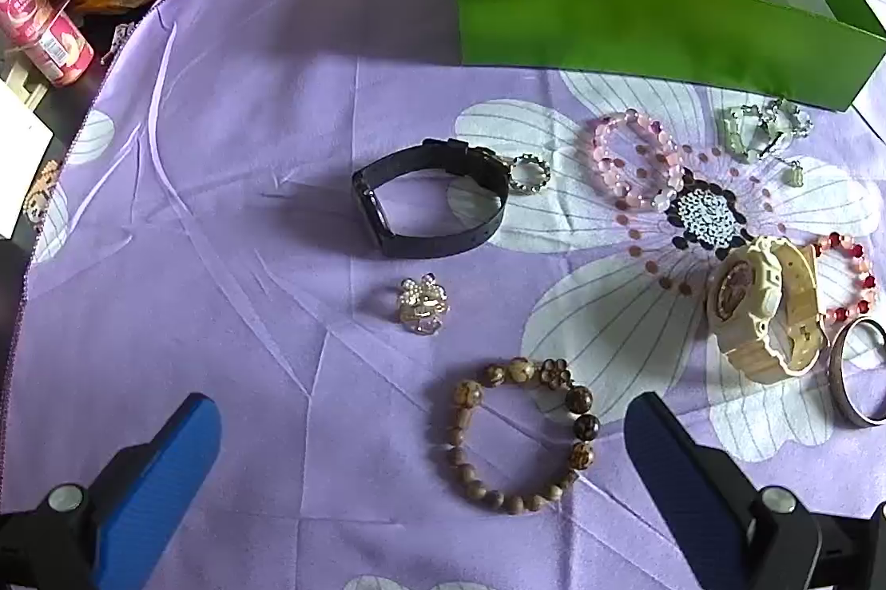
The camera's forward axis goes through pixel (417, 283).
**Question:** how far is the small brooch from the camera along each axis (x forward, y left, z up)? give three numbers in cm.
**Answer:** (20.7, -0.1, -2.0)

